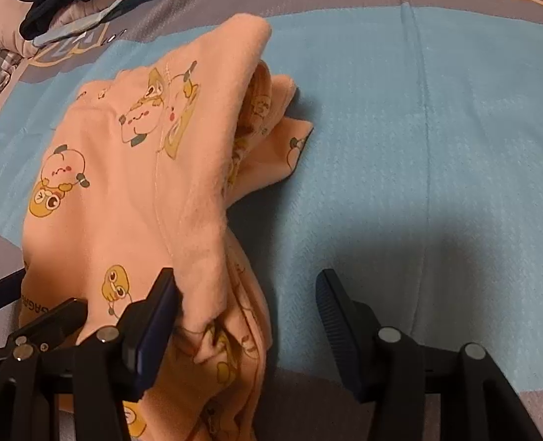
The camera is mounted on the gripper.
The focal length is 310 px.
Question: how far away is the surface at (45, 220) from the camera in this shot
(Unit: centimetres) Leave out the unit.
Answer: 14.2

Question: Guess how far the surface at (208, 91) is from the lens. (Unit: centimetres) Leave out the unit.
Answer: 9.9

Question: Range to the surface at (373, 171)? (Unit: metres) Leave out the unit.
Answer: 0.137

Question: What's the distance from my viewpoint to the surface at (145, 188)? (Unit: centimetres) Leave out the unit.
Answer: 12.6

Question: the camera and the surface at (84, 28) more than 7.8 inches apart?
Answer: Yes.

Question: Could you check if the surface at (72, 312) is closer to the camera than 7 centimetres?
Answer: No.

